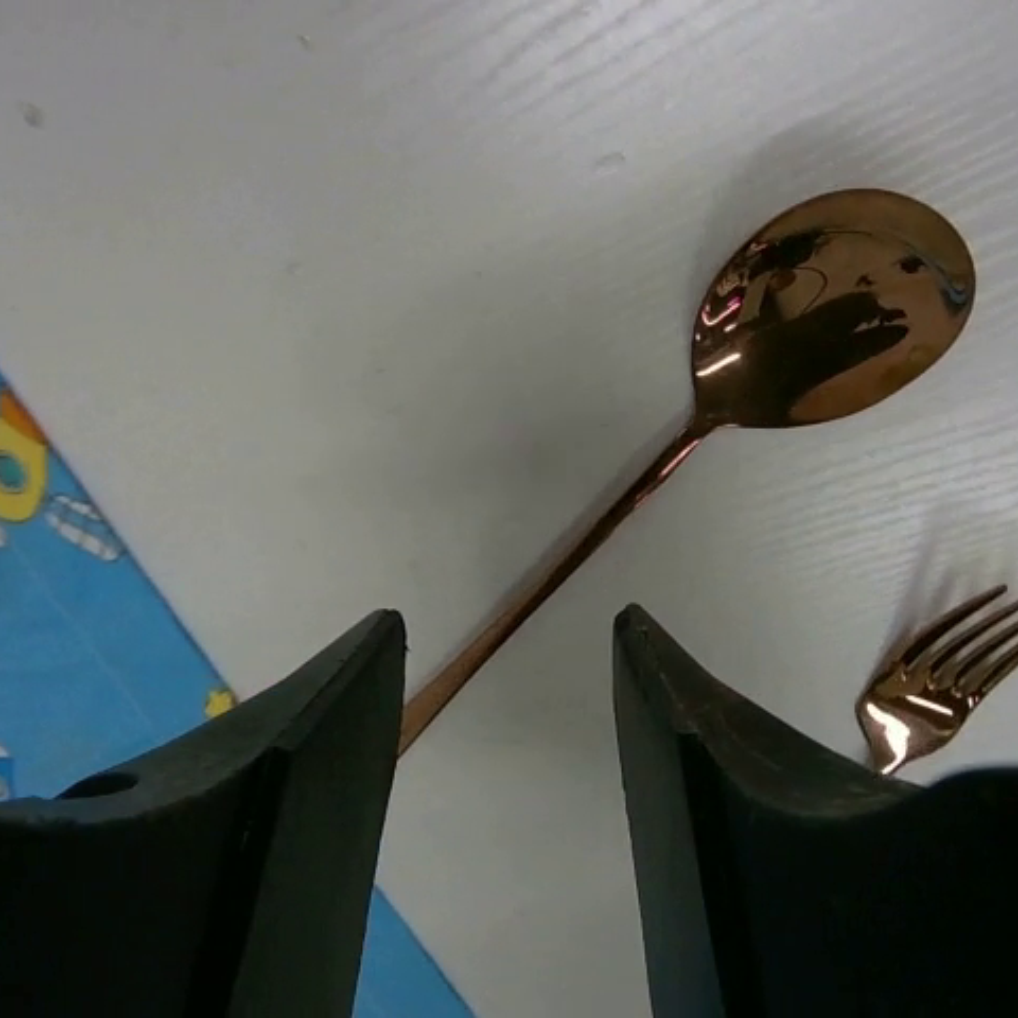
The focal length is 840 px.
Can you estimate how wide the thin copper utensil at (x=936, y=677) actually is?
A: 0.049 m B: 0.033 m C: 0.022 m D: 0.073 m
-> C
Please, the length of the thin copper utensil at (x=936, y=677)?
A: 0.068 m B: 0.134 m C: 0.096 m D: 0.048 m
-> D
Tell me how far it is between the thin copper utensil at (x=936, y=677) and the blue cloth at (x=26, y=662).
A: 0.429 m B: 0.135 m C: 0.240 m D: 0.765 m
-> C
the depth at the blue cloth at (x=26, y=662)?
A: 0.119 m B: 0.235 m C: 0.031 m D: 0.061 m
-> B
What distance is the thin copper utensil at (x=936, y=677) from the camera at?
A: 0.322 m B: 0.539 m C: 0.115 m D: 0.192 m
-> D
